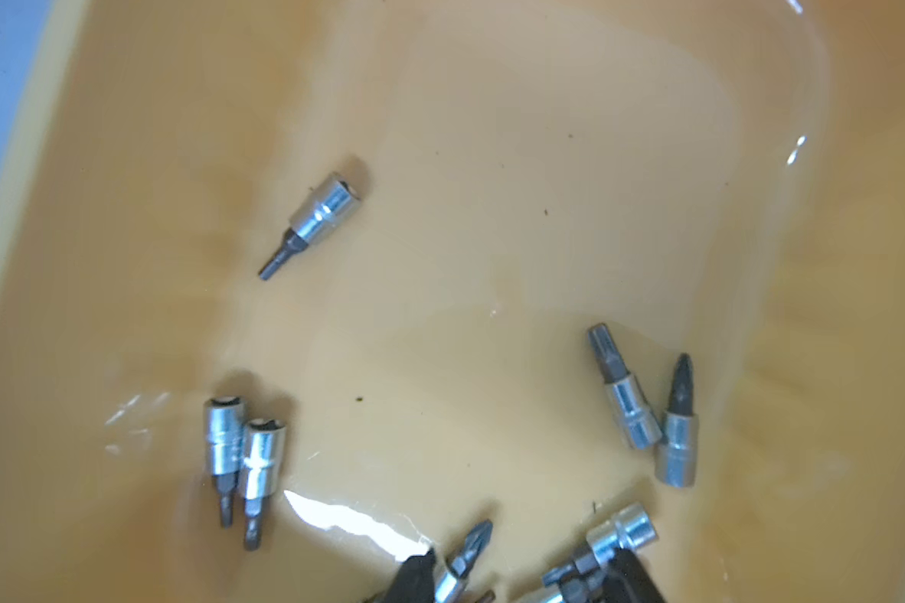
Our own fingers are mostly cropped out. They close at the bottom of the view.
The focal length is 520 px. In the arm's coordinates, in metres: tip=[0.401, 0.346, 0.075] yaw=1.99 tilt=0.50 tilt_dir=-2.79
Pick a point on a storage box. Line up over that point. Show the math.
Storage box: pixel (24, 250)
Spot straight below the gripper: (509, 482)
Gap right in the image ≈ -0.083 m
Gap up in the image ≈ 0.055 m
Image right, in the arm's axes = (cos(yaw), sin(yaw)) = (cos(1.99), sin(1.99)) = (-0.407, 0.913)
Image up, in the arm's axes = (-sin(yaw), cos(yaw)) = (-0.913, -0.407)
Move = gap right · image right + gap up · image up = -0.083 · (-0.407, 0.913) + 0.055 · (-0.913, -0.407) = (-0.016, -0.098) m
New position = tip + move = (0.401, 0.346) + (-0.016, -0.098) = (0.385, 0.248) m
Length of the move = √((-0.016)² + (-0.098)²) = 0.099 m
Lined up before the move (within 0.02 m)? 0.099 ≥ 0.02, so no
